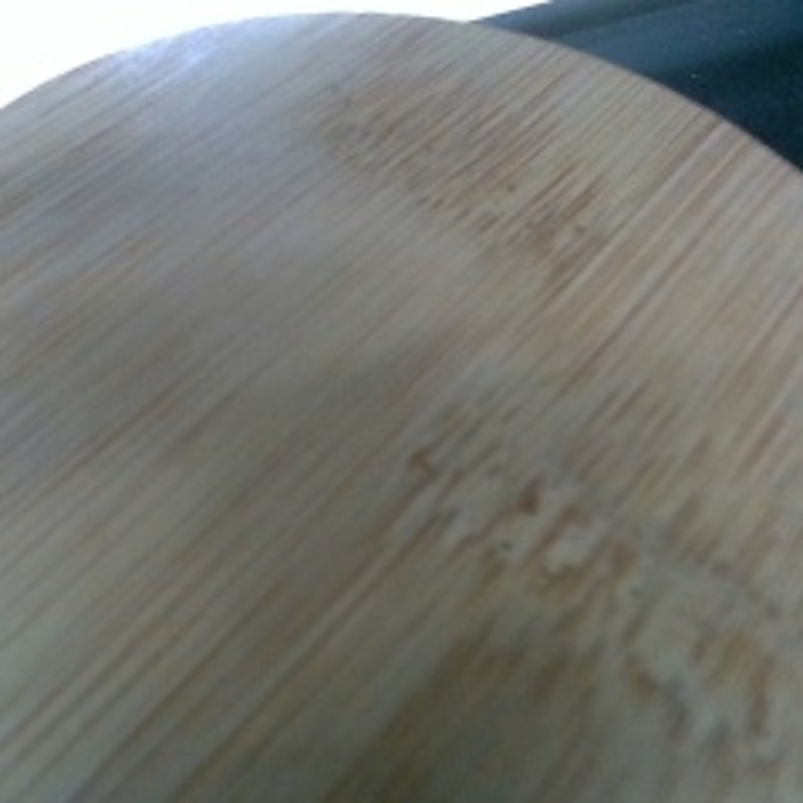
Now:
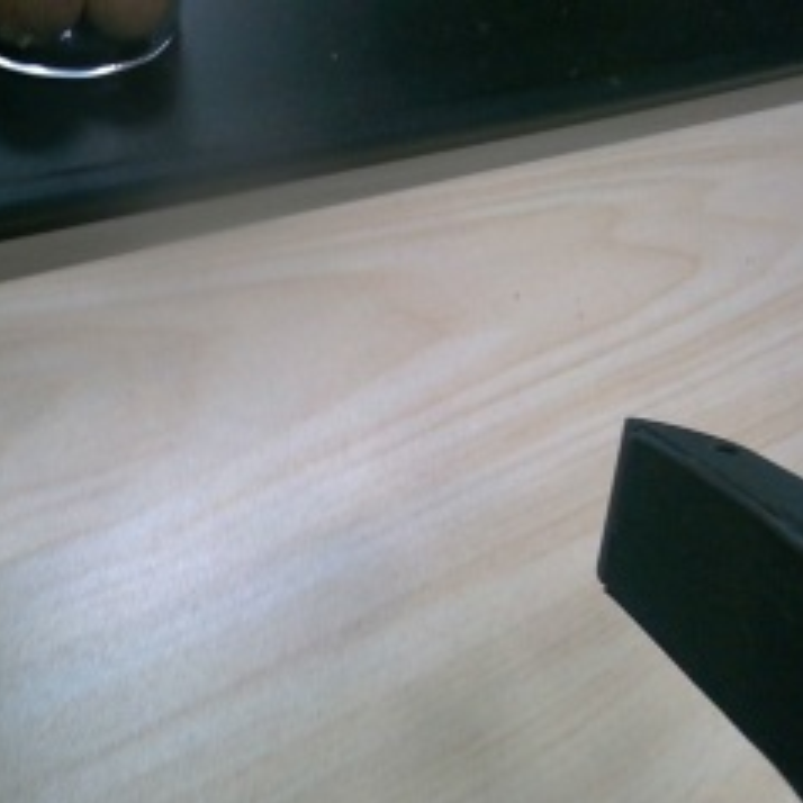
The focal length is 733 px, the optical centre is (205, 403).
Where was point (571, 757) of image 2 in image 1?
out of view
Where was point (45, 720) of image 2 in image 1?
out of view
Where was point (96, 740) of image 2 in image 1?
out of view
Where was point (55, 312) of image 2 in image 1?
out of view
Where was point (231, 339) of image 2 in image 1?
out of view
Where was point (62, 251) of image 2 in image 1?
out of view
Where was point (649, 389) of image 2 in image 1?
out of view
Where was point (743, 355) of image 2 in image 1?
out of view
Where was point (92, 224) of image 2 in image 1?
out of view
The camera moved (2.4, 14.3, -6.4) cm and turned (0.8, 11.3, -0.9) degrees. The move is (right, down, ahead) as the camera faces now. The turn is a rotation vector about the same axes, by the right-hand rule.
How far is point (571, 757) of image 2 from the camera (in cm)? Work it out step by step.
Match in image 1: out of view, so can't triangulate
Depth by eye ~ 11.5 cm
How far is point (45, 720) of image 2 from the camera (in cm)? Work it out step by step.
Match in image 1: out of view, so can't triangulate
Depth by eye ~ 10.6 cm
